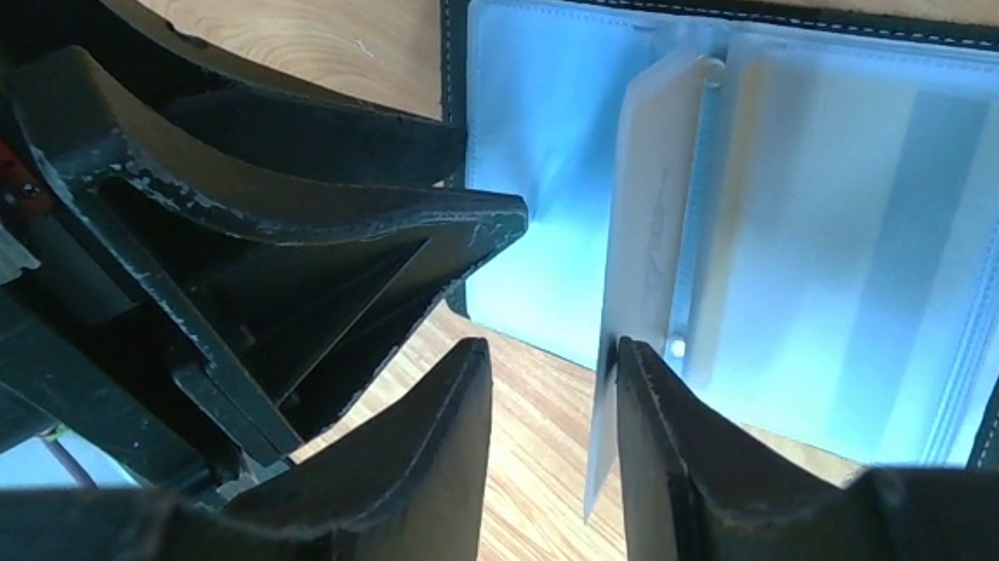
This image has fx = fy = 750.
Query: To approach the thin pale leaf @ (654, 183) from the side away from the credit cards @ (864, 231), do I come in from the right or left, in the camera view?
Result: left
Query: A vertical line starts at the photo's centre and slides sideways. To cross the credit cards @ (864, 231) before reaching a side edge, which way should it slide, right or left?
Result: right
Query: Would a gripper entering from the right border of the photo reach the thin pale leaf @ (654, 183) sooner than one entering from the left border?
Result: yes
